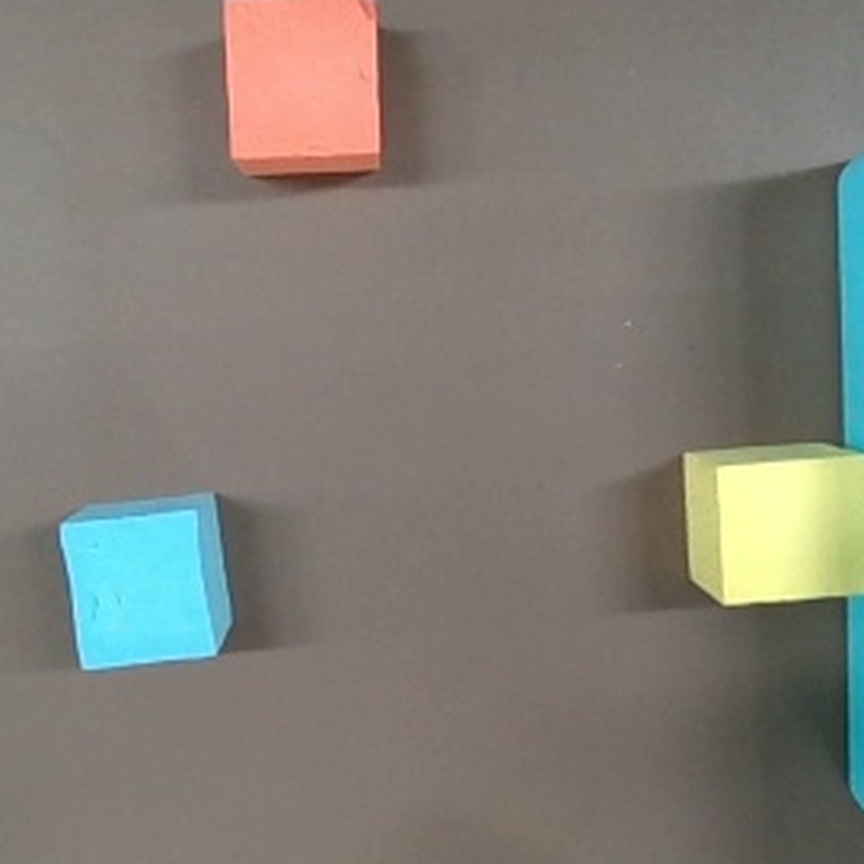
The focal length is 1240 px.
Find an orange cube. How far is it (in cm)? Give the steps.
Pixel: (304, 52)
Opposite edges: (226, 87), (379, 82)
Size in pixels = √((379 − 226)² + (87 − 82)²) = 153 px
Physical size ≈ 6.0 cm
Distance from the camera = focal length × physical size ÷ size in pixels = 1240 × 6.0 ÷ 153 = 48.6 cm
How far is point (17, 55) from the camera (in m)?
0.54
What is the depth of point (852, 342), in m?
0.55
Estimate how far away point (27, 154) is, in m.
0.54
